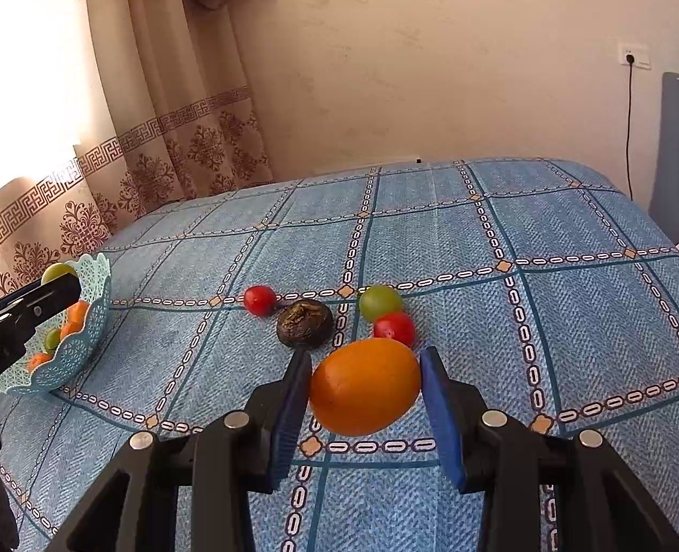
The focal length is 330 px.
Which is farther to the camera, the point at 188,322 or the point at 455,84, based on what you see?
the point at 455,84

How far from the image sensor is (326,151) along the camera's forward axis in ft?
4.015

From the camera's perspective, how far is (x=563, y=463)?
0.058 m

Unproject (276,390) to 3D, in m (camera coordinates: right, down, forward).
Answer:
(-0.019, 0.034, 0.094)

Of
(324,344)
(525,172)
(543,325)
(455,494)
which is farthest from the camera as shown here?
(525,172)

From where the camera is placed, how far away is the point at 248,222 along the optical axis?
41.4 cm

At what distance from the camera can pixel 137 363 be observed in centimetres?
25.1

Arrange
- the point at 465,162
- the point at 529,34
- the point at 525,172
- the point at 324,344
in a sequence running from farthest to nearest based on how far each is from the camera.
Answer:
the point at 529,34 → the point at 465,162 → the point at 525,172 → the point at 324,344

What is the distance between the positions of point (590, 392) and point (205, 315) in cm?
30.3

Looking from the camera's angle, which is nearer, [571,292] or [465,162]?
[571,292]

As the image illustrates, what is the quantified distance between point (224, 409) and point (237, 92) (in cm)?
119.1

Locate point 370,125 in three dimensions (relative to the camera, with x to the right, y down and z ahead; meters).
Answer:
(0.109, -0.555, 1.131)

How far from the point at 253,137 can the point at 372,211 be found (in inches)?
39.20

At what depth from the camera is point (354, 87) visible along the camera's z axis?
105.4cm

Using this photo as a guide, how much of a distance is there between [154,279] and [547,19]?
53.35 inches

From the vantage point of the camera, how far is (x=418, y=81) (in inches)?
39.22

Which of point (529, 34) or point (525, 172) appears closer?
point (525, 172)

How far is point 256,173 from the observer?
1.243m

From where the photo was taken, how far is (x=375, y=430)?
0.372 feet

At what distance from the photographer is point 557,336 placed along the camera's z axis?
17.5cm

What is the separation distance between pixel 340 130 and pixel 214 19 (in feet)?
2.207

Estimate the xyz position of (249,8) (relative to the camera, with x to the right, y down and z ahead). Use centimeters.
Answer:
(-35.8, -98.2, 89.5)

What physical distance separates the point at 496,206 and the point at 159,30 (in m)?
0.937
